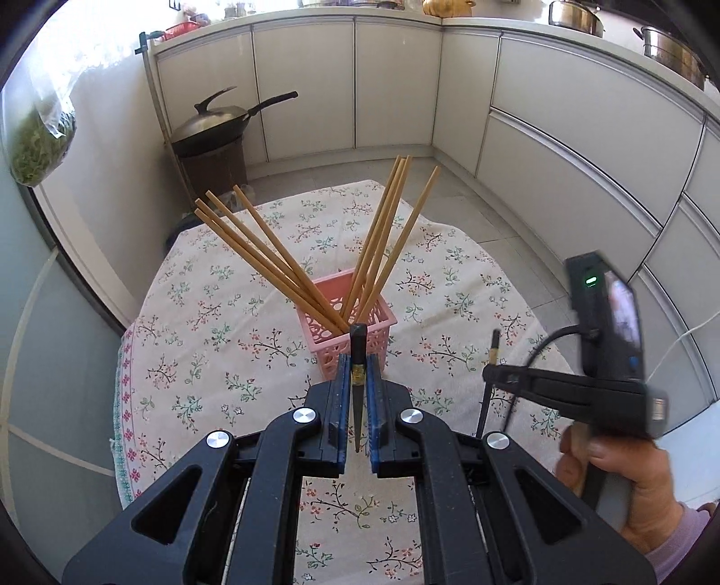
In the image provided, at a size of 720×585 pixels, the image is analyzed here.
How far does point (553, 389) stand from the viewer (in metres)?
0.120

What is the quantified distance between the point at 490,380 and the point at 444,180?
118.4 centimetres

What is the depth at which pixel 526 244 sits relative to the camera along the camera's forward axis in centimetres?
87.9

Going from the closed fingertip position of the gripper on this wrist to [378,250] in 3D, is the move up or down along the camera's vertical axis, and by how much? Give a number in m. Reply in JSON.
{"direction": "up", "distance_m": 0.074}

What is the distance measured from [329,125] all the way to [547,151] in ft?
2.910

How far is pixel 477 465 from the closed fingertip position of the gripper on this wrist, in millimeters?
80

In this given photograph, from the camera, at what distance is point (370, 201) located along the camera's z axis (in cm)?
52.6

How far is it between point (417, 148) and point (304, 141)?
571 millimetres

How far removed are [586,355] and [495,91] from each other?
102.3cm

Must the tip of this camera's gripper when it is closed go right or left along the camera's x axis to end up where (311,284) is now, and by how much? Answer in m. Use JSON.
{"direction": "left", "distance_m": 0.044}

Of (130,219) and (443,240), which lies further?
(130,219)

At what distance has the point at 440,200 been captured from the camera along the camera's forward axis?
1.047 meters

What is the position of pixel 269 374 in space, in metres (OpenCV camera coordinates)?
(-0.106, 0.095, 0.306)

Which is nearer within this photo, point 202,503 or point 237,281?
point 202,503

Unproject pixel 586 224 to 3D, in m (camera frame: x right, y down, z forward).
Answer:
(0.632, -0.194, 0.563)

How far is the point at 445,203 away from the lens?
3.382 ft

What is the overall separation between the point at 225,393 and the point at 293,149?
3.701 ft

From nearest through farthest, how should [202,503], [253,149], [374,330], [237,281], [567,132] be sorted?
[202,503] → [374,330] → [237,281] → [567,132] → [253,149]

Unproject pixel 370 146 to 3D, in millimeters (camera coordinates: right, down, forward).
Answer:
(49, -706, 1198)

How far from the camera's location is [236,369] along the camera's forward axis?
1.011ft

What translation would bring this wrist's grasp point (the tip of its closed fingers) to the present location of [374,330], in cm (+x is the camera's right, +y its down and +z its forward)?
(1.2, -0.3, 10.5)

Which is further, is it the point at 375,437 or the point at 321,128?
the point at 321,128

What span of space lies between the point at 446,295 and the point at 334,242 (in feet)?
0.636

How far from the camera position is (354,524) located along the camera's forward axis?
0.200 m

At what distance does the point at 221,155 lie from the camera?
775 millimetres

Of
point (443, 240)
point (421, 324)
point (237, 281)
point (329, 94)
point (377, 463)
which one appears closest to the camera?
point (377, 463)

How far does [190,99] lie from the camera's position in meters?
0.743
